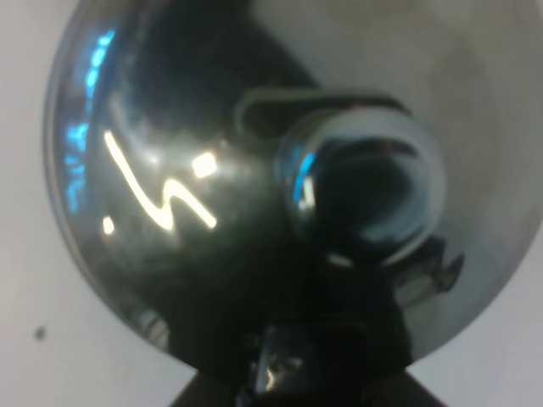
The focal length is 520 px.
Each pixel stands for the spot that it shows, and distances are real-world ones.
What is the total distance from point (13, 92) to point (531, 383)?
0.291m

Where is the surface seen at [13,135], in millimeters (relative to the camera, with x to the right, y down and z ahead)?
(-119, -32, 239)

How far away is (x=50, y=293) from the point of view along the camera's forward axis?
0.245 m

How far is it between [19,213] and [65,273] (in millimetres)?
35

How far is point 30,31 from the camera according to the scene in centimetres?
23.7

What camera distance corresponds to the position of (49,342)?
0.244 meters

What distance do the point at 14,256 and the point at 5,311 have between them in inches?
1.02

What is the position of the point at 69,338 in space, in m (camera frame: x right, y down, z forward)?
(-0.096, 0.063, 0.245)

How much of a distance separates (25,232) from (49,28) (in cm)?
9.4

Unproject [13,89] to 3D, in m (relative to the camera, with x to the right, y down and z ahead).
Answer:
(-0.118, -0.052, 0.238)

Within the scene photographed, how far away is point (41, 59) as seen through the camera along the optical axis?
9.36 inches

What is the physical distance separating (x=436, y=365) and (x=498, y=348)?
34 mm

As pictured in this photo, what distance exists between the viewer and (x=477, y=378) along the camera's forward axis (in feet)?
0.854

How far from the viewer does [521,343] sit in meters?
0.264

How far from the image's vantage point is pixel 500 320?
26.5cm

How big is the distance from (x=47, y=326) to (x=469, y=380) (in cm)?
20.6

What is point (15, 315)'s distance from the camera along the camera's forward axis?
0.242m

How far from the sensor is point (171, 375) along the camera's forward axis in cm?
24.4
